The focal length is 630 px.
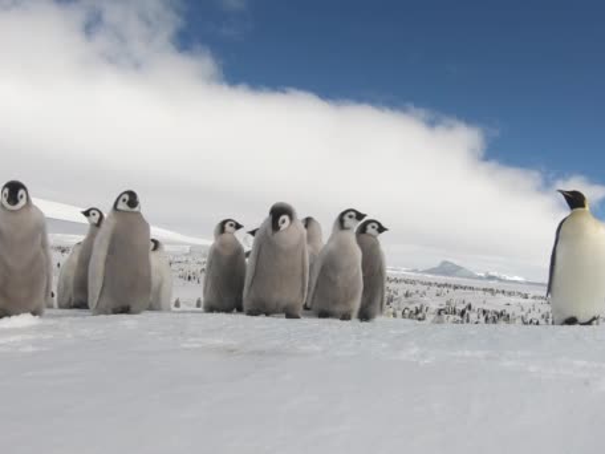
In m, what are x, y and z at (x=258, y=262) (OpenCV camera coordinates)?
(-0.55, 0.44, 7.81)

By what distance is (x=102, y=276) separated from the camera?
7.07 m

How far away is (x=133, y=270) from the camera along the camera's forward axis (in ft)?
23.2

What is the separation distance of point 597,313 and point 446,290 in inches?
1688

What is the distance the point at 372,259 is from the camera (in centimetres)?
875

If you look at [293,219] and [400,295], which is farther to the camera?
[400,295]

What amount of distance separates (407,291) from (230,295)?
1423 inches

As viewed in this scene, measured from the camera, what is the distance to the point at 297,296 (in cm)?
787

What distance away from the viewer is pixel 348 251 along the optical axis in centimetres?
778

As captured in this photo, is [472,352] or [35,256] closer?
[472,352]

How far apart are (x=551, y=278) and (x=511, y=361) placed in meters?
4.49

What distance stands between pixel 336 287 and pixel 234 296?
5.73 feet

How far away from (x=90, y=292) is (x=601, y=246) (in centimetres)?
592

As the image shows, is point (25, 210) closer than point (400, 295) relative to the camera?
Yes

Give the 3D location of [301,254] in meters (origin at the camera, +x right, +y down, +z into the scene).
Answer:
(-0.01, 0.34, 7.91)

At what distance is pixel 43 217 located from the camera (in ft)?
20.9

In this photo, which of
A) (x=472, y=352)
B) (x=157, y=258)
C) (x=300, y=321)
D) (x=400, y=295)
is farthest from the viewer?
(x=400, y=295)

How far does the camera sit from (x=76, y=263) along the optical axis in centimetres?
952

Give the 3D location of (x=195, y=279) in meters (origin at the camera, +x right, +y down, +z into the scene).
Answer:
(-5.95, 2.92, 34.90)

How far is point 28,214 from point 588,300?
631cm

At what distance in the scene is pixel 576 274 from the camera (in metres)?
7.49

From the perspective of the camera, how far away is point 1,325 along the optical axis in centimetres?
536

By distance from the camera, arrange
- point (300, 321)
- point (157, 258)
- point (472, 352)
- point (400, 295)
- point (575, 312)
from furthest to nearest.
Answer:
point (400, 295), point (157, 258), point (575, 312), point (300, 321), point (472, 352)
